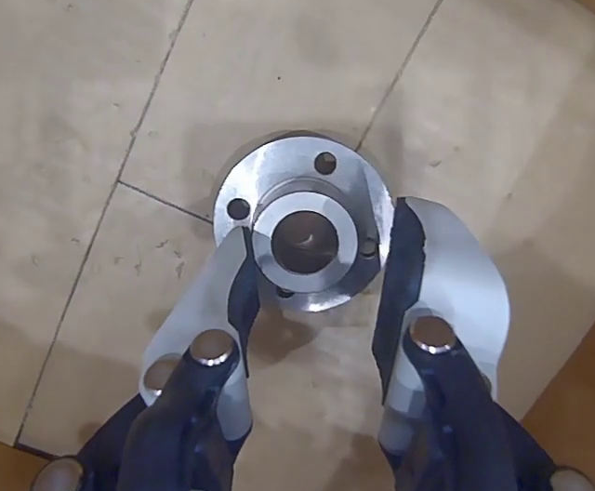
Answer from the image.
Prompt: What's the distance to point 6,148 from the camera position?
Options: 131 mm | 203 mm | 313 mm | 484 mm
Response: 131 mm

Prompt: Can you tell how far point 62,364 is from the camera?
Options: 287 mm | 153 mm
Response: 153 mm

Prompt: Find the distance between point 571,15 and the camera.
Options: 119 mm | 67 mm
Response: 119 mm

